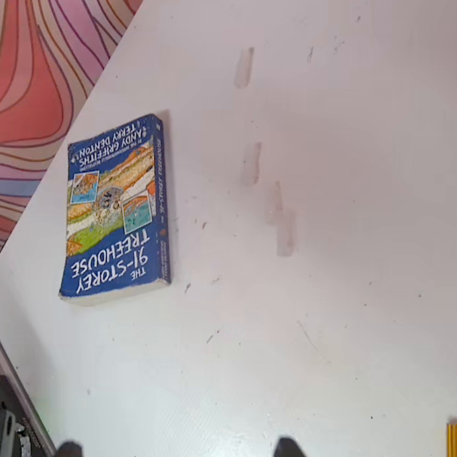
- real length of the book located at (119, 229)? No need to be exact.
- Roughly 20 centimetres at its longest.
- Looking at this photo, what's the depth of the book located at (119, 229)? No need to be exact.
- Somewhere near 52 centimetres.
